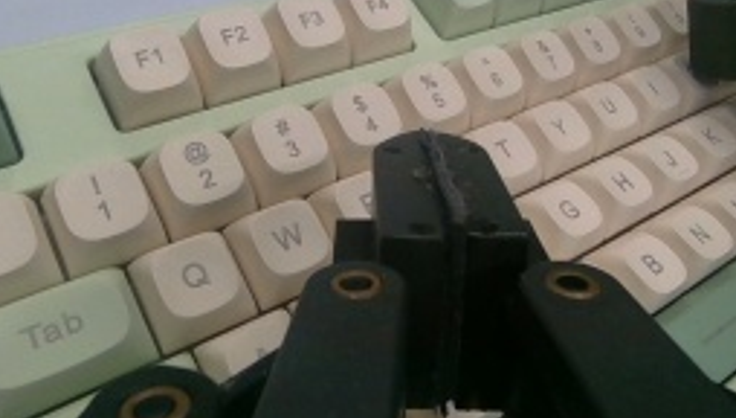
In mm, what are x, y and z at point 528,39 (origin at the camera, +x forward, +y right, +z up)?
(162, 42, 44)

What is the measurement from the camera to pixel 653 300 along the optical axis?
0.136 m

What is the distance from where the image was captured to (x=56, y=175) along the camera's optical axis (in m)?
0.118

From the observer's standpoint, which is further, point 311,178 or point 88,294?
point 311,178

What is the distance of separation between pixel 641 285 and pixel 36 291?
118 millimetres

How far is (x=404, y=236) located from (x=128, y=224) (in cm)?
5.6

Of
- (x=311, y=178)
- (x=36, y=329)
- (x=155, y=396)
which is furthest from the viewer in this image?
(x=311, y=178)

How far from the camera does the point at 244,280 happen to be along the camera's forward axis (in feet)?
0.386

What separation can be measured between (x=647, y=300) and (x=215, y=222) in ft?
0.300

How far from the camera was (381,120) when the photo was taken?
137 millimetres

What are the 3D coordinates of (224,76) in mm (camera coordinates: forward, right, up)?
(132, -30, 28)

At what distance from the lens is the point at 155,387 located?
0.062 m

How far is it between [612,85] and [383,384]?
0.134 m

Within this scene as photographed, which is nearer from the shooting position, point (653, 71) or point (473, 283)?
point (473, 283)

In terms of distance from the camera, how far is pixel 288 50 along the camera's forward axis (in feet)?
0.457

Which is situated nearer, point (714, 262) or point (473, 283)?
point (473, 283)

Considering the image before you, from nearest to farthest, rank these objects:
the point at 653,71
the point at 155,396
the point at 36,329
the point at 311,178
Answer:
the point at 155,396 < the point at 36,329 < the point at 311,178 < the point at 653,71

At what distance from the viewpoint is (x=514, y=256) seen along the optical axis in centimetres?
7.8

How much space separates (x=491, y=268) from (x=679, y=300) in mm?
87

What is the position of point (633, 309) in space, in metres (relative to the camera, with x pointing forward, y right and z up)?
(0.070, 0.029, -0.011)

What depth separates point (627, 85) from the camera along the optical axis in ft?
0.555

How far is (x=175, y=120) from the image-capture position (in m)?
0.130
